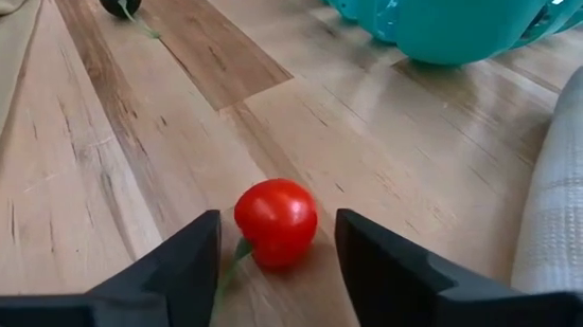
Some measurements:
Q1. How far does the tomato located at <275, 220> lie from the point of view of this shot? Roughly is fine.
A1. about 10 cm

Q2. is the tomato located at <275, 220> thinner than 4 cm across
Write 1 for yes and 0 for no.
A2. 1

